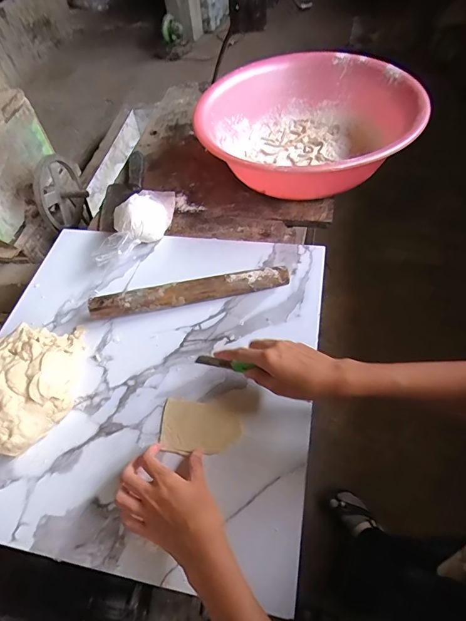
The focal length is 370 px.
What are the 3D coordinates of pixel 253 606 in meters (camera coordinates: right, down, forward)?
(0.017, 0.253, 0.318)

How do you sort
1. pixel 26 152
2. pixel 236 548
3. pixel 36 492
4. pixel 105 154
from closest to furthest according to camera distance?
pixel 236 548 → pixel 36 492 → pixel 26 152 → pixel 105 154

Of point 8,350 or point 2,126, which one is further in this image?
point 2,126

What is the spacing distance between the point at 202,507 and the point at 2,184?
0.942m

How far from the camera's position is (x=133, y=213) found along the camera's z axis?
2.045 ft

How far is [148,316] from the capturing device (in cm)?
58.4

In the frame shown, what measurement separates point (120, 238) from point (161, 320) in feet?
0.544

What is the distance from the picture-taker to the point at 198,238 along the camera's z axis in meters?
0.668

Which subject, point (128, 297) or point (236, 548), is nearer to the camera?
point (236, 548)

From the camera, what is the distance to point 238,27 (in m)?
0.699

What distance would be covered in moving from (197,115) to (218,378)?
503 millimetres

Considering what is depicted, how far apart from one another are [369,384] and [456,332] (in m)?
1.734

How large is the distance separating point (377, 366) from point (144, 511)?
288 millimetres

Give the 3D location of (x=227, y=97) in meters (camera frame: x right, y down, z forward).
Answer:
(-0.011, -0.458, 0.799)

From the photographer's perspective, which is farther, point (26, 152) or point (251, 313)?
point (26, 152)

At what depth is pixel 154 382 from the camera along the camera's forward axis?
518 mm

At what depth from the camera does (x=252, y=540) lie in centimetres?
40.3

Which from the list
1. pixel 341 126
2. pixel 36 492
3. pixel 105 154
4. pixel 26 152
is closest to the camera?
pixel 36 492

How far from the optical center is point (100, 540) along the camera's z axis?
41.5cm

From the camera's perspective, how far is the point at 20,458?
18.70 inches

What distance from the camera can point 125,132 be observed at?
2214 millimetres

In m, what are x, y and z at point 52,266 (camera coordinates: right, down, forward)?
(-0.321, -0.078, 0.661)

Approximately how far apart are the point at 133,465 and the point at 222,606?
0.168 metres
